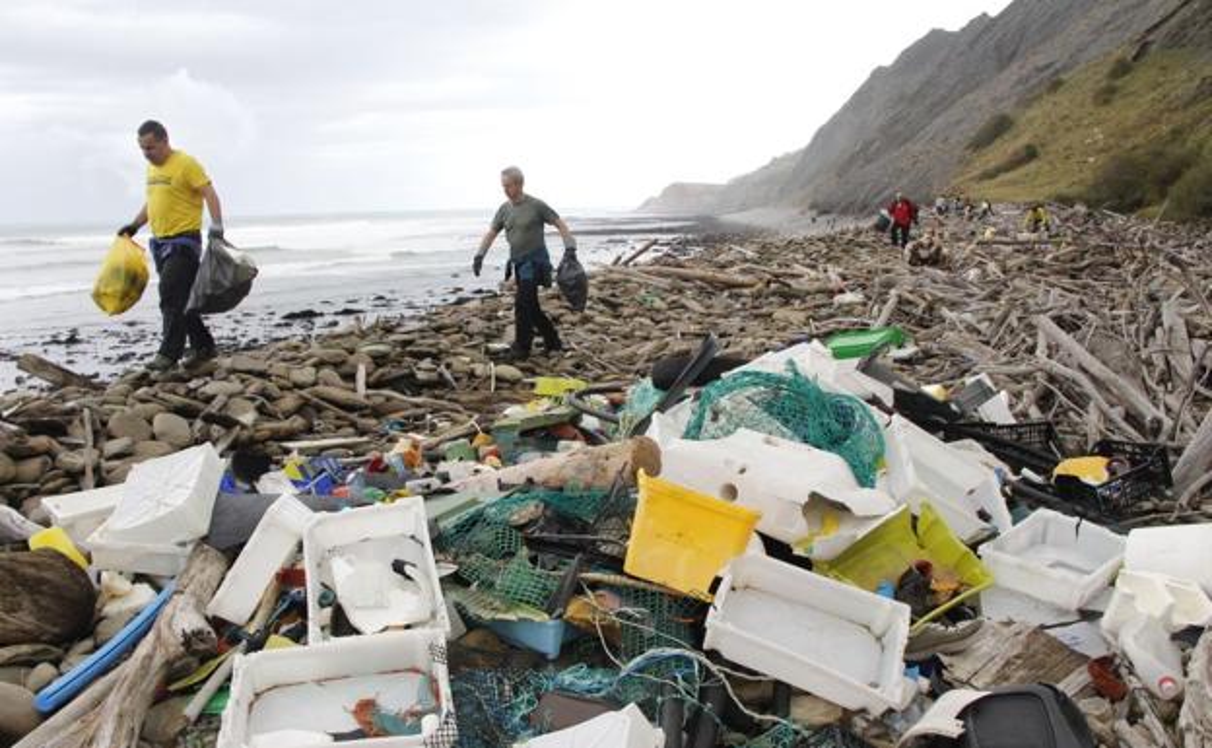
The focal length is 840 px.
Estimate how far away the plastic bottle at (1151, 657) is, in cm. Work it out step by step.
Edges: (1132, 620), (1175, 698)
Actual size ≈ 28.2 cm
Apparent size = √((1175 − 1132)² + (698 − 620)²) = 89 px
Distance from the camera = focal length × actual size / apparent size = 840 × 28.2 / 89 = 266.2 cm
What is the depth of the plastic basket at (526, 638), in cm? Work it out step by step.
Edges: (492, 632), (576, 632)
Actual size ≈ 31.1 cm
Apparent size = 576 − 492 = 84 px
Distance from the camera = focal length × actual size / apparent size = 840 × 31.1 / 84 = 311.0 cm
